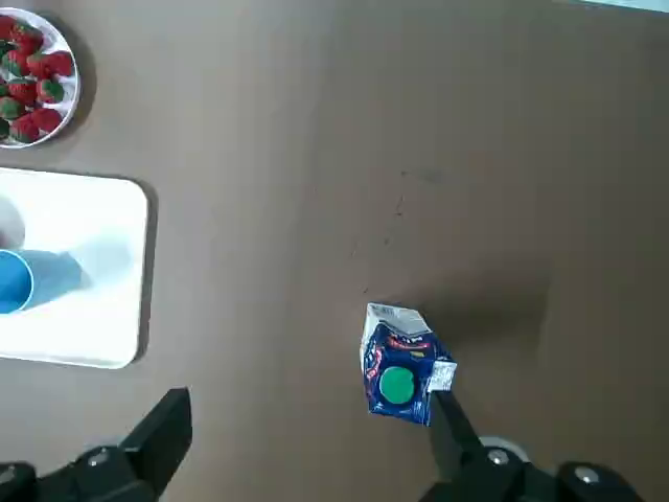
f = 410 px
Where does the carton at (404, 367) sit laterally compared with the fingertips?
0.072 m right
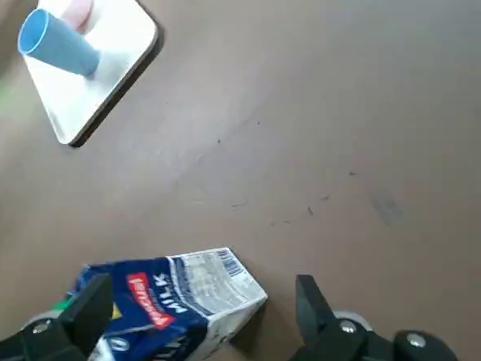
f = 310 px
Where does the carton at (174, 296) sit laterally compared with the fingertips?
0.030 m left
